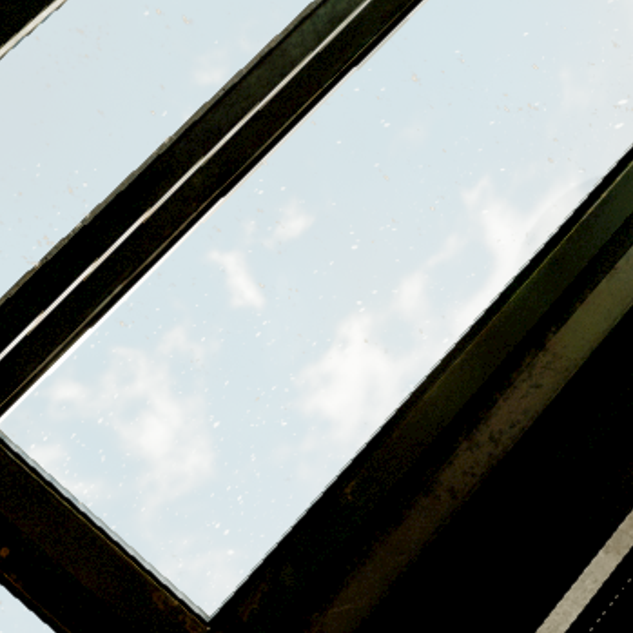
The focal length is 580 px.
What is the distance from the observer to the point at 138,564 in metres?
1.15

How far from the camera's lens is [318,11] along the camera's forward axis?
4.13 feet

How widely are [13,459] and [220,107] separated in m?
0.81

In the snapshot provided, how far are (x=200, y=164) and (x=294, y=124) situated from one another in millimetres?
218

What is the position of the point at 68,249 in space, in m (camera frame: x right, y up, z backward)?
(-0.47, 0.13, -1.17)

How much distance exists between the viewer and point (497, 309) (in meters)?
1.24

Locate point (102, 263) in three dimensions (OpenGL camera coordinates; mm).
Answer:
(-426, 103, -1219)

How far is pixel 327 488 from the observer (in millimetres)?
1182

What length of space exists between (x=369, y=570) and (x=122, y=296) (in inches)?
29.6

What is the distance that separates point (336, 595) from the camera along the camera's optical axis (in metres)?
1.16

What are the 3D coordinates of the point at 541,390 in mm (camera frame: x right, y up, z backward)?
(494, -164, -1225)

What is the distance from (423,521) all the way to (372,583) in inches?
6.4

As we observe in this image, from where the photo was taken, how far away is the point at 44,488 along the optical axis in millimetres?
1161

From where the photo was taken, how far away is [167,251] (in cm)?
123

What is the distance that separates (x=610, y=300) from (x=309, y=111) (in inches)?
30.9

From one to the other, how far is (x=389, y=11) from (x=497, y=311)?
706 millimetres

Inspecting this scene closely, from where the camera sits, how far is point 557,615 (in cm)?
117

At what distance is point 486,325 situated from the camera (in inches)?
48.7
